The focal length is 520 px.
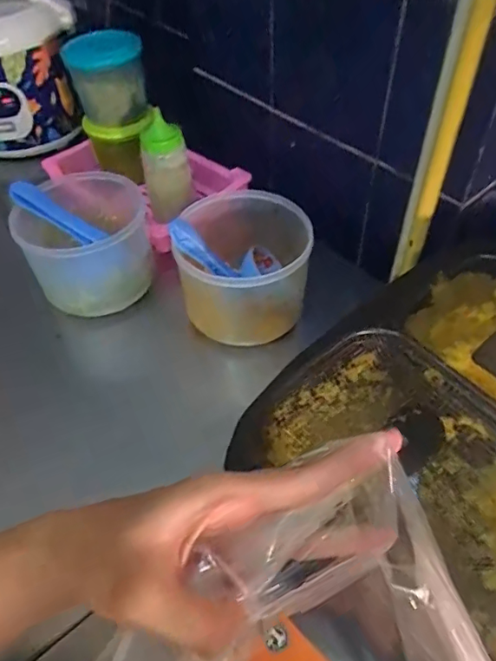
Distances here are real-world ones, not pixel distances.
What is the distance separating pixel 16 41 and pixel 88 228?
0.577 meters

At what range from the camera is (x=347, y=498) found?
24.6 cm

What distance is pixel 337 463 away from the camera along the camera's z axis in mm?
232

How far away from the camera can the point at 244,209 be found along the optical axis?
70.1 cm

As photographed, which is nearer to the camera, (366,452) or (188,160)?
(366,452)

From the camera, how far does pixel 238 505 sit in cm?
22.2

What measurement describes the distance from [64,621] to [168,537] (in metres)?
0.343

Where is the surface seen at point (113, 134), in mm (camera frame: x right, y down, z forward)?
(-218, -317, 844)

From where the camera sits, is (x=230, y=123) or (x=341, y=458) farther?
(x=230, y=123)

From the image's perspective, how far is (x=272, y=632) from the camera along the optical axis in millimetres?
408

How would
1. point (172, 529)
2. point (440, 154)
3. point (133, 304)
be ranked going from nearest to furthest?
point (172, 529) < point (440, 154) < point (133, 304)

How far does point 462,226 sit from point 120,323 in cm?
46.9

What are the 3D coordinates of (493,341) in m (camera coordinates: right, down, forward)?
(0.217, 0.010, 0.462)

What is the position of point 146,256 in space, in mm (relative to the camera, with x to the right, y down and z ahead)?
(-132, -97, 682)

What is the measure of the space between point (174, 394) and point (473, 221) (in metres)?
0.456

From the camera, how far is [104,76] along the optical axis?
817 mm

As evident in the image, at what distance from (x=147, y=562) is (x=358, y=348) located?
1.332 feet

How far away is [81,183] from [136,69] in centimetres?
20.7

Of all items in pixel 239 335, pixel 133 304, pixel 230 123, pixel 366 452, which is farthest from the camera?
pixel 230 123

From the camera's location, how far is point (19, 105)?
96.0 centimetres

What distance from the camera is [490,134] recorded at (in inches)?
22.50

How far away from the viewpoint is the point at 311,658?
0.401m

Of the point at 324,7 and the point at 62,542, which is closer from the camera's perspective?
the point at 62,542
